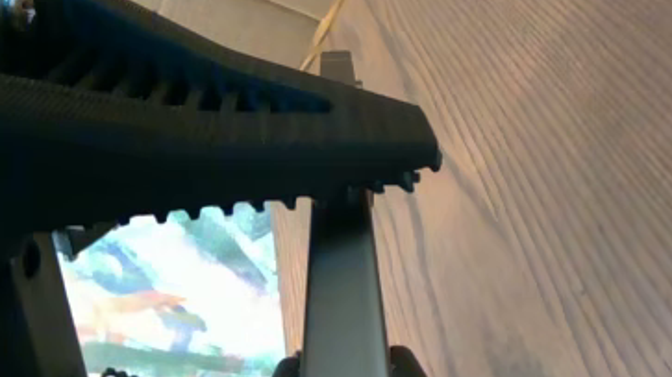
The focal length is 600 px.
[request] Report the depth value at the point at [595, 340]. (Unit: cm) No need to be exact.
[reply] approx. 25cm
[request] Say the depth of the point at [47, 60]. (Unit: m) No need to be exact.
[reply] approx. 0.09m
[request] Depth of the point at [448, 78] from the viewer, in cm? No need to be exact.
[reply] approx. 41cm
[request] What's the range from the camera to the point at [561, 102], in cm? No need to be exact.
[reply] approx. 30cm
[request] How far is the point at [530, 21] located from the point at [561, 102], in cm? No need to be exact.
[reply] approx. 7cm
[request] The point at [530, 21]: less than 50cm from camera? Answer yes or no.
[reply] yes
